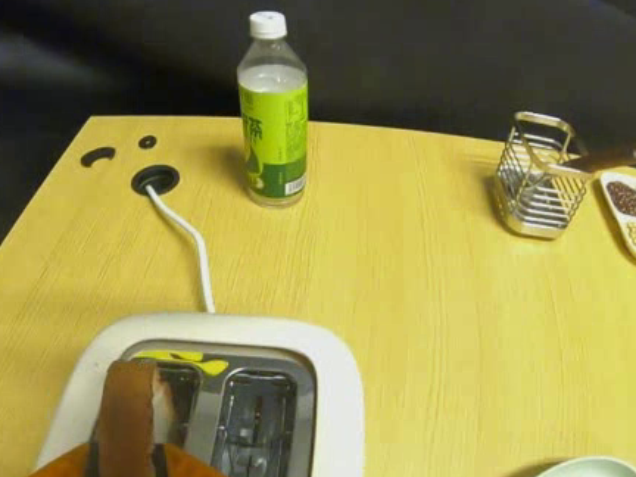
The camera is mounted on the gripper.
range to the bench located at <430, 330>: 0.402m
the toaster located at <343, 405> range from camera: 0.172m
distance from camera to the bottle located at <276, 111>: 0.423m
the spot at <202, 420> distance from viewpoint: 0.162m
